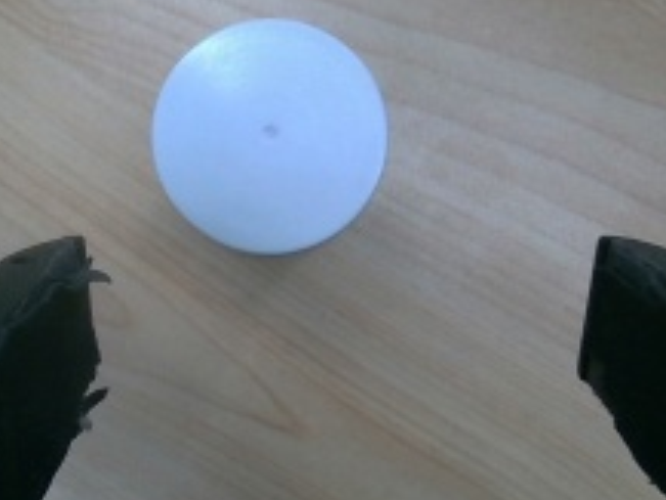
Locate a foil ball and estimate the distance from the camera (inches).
I can't see the foil ball here.
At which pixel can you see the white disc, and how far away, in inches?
x=271, y=130, 4 inches
